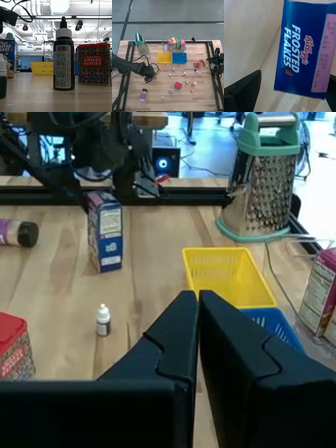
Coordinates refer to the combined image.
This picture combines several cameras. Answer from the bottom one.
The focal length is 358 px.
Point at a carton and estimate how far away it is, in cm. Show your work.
Position in the image: (106, 232)
Endpoints: (103, 192), (107, 272)
Span in the image = sqrt((107 - 103)**2 + (272 - 192)**2) = 80 px
Physical span ~ 13.6 cm
Depth = focal length * physical span / span in the image = 358 * 13.6 / 80 = 60.9 cm
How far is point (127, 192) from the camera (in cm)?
84.2
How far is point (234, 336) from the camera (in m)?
0.074
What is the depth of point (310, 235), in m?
0.746
